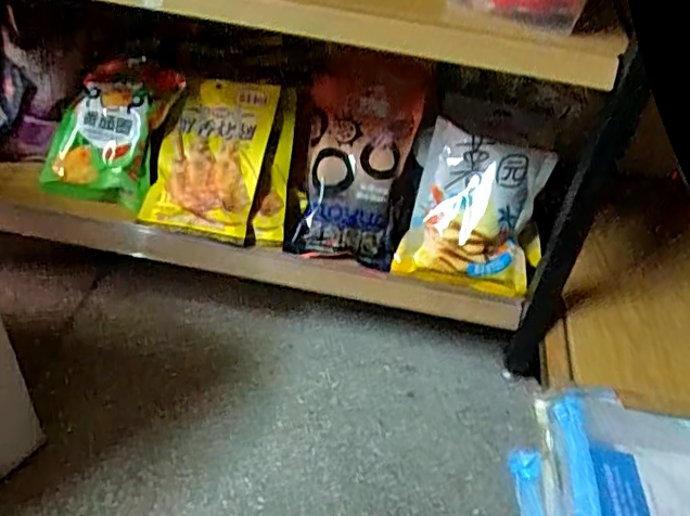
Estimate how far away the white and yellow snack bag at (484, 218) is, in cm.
82.3
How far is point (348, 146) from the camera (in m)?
0.843
